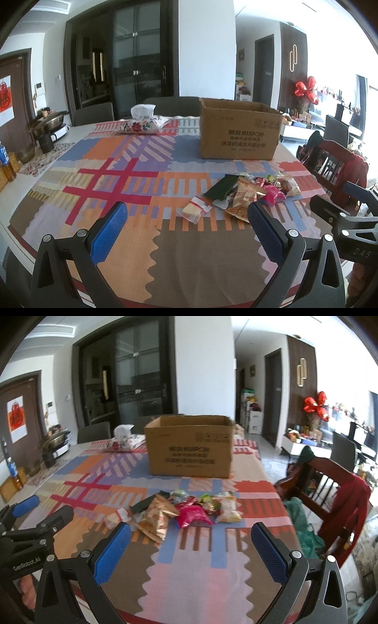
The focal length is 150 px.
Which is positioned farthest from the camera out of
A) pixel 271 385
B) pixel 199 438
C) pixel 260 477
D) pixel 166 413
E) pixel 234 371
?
pixel 271 385

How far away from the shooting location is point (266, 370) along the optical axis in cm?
230.9

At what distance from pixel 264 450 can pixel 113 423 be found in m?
2.926

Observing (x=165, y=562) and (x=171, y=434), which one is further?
(x=171, y=434)

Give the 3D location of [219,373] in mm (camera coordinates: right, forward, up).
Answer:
(287, 1158, 1060)

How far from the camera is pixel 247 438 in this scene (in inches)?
118.55

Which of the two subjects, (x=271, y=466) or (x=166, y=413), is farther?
(x=271, y=466)

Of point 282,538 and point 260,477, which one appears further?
point 260,477

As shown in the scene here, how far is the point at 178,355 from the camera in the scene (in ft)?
3.520

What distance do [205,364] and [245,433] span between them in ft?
8.441

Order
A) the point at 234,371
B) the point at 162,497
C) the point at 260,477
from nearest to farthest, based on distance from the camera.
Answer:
the point at 162,497, the point at 260,477, the point at 234,371

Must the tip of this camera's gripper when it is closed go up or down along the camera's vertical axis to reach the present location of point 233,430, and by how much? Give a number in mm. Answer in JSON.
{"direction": "up", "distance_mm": 150}

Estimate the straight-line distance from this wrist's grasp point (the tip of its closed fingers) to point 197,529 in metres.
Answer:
0.145

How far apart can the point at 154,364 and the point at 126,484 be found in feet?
5.087

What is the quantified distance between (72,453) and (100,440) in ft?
0.726

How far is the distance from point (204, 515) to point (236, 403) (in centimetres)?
456.9

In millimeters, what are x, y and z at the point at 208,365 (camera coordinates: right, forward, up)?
(168, 1126, 1126)

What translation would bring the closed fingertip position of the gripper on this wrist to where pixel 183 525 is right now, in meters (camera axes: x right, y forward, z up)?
(-0.014, 0.112, -0.044)

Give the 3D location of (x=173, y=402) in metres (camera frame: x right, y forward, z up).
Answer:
(-0.190, 1.374, 0.798)

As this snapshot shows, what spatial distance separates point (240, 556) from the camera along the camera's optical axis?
0.680 ft

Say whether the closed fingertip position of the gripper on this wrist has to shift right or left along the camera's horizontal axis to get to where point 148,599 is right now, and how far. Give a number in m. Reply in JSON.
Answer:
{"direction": "left", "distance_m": 0.062}

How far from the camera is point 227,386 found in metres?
1.231

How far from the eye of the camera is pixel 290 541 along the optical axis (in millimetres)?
212

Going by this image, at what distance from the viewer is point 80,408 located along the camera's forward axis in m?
1.473

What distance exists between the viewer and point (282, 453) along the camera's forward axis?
7.249 ft

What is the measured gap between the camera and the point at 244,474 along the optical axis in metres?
0.416

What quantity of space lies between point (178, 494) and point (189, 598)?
230 mm
